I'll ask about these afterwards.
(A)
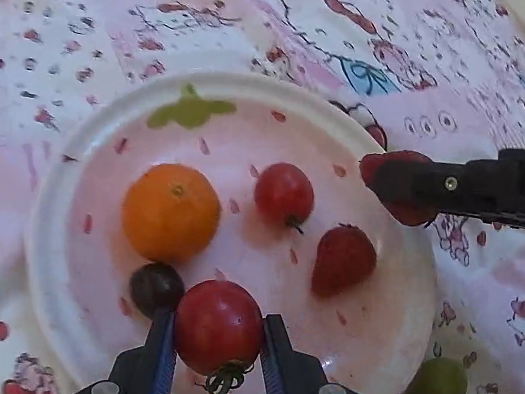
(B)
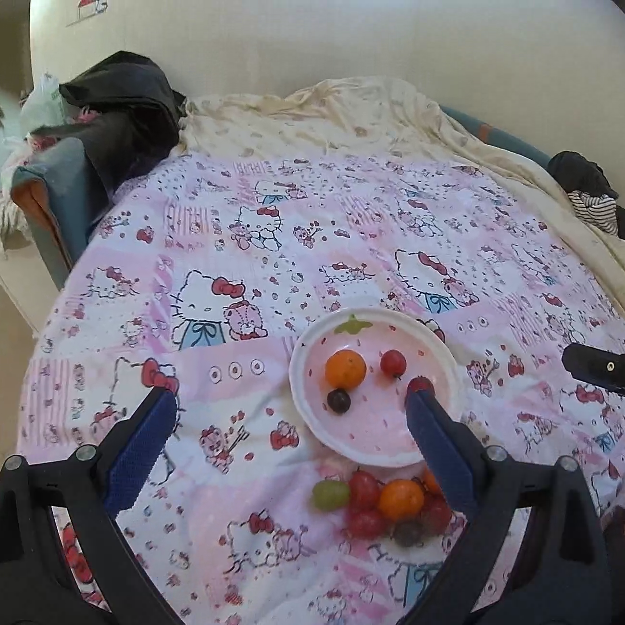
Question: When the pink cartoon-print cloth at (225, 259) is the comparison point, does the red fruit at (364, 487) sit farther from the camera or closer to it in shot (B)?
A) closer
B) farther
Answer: A)

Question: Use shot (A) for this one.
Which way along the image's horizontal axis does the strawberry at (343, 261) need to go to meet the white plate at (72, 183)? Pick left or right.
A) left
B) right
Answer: A)

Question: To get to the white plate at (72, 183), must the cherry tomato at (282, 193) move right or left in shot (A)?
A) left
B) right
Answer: A)

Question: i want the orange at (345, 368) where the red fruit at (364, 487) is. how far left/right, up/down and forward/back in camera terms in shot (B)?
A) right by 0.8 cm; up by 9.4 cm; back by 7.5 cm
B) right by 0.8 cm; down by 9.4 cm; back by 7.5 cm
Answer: B)

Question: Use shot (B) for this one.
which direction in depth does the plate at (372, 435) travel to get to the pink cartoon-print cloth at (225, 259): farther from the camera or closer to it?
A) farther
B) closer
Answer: A)

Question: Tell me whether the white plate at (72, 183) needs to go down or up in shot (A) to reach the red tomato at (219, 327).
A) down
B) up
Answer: A)

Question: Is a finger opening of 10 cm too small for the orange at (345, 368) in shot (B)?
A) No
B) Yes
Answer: A)

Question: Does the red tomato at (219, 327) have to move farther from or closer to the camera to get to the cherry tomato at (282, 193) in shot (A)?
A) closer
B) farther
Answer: B)

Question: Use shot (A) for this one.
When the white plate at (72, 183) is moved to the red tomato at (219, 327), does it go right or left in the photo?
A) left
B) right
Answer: B)

